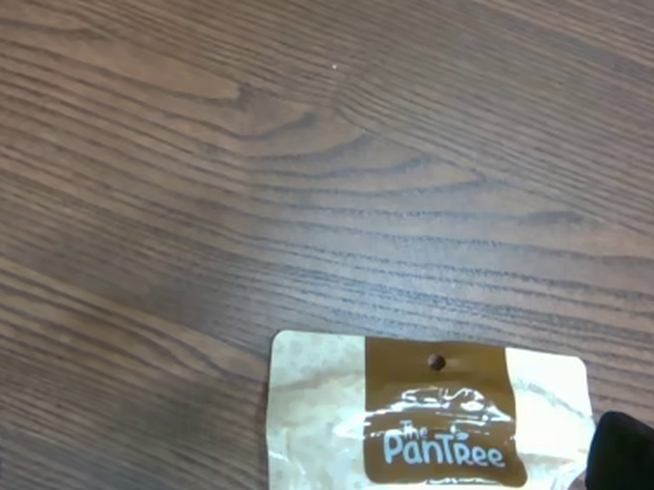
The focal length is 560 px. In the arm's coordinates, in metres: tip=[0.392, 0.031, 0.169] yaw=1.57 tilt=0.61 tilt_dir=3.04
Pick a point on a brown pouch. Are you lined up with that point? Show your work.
Brown pouch: pixel (431, 435)
Where the gripper would land if lowered vertically: (254, 369)
Offset right in the image ~ 0.078 m
Offset up in the image ~ -0.026 m
Image right, in the arm's axes = (cos(yaw), sin(yaw)) = (cos(1.57), sin(1.57)) = (0.001, 1.000)
Image up, in the arm's axes = (-sin(yaw), cos(yaw)) = (-1.000, 0.001)
Move = offset right * image right + offset up * image up = 0.078 * (0.001, 1.000) + (-0.026) * (-1.000, 0.001) = (0.026, 0.078) m
Target = tip + move = (0.392, 0.031) + (0.026, 0.078) = (0.418, 0.109) m
Length of the move = sqrt(0.026**2 + 0.078**2) = 0.082 m
Lined up (within 0.02 m)? 0.082 >= 0.02, so no
